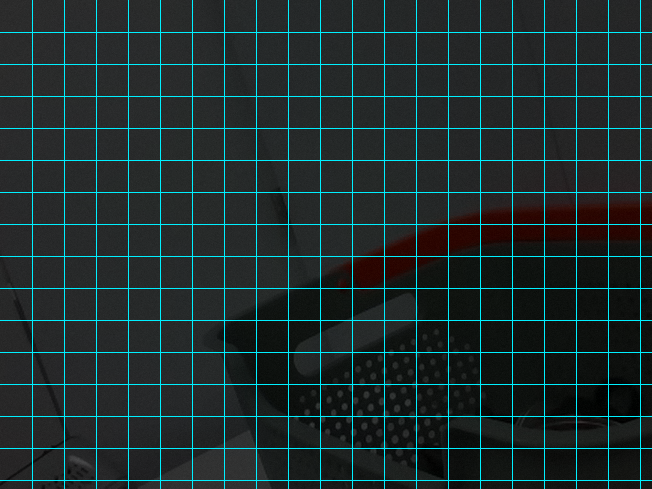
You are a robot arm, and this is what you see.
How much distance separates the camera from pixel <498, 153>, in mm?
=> 696 mm
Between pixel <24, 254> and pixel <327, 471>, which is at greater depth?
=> pixel <24, 254>
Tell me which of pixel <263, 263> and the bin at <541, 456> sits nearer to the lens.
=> the bin at <541, 456>
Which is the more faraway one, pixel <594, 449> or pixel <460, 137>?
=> pixel <460, 137>
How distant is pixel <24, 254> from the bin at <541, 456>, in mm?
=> 701 mm
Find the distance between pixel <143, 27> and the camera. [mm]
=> 933 mm
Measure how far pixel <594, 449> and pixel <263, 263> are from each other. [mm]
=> 706 mm
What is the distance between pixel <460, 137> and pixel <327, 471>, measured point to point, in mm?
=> 332 mm
